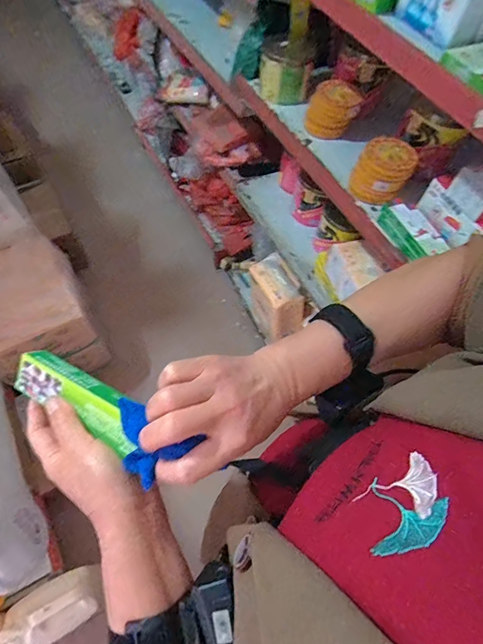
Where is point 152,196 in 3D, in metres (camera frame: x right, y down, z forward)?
(-0.435, -0.614, 1.927)

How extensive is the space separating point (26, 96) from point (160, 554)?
2.320 metres

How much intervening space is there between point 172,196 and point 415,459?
73.15 inches

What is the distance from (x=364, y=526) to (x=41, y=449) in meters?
0.273

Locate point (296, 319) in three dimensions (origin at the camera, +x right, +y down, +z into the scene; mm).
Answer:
(185, -9, 1332)

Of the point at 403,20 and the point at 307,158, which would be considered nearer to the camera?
the point at 403,20

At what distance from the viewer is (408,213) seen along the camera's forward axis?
774mm

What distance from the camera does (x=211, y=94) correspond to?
147.3 cm

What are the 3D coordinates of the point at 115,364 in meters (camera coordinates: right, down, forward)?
(-0.446, 0.149, 1.395)

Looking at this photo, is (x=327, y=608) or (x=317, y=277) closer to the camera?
(x=327, y=608)

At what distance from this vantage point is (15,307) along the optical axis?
3.416 ft

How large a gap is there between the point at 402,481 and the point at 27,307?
1050 millimetres

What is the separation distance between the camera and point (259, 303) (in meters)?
1.430

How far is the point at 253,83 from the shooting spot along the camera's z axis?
101.6 centimetres

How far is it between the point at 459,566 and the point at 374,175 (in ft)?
2.473

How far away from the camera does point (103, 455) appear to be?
321 millimetres

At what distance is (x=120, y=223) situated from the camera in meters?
1.880

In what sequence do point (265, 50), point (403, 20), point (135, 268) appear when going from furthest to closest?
point (135, 268) > point (265, 50) > point (403, 20)

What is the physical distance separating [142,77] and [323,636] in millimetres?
2020

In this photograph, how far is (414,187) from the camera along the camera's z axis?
2.669 feet

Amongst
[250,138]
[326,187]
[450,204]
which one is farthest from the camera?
[250,138]

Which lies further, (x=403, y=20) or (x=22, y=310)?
(x=22, y=310)

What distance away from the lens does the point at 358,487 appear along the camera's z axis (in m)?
0.279
